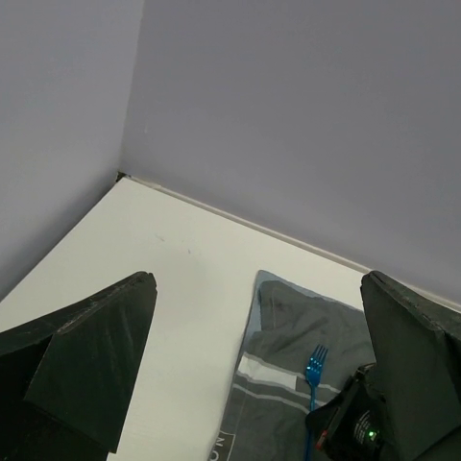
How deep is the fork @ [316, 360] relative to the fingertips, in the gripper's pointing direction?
126 mm ahead.

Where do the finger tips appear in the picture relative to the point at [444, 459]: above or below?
In the picture, the finger tips are above the point at [444, 459].

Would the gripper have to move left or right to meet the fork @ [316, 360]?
I'm going with right.

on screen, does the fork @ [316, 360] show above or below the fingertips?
In the shot, the fork @ [316, 360] is below the fingertips.

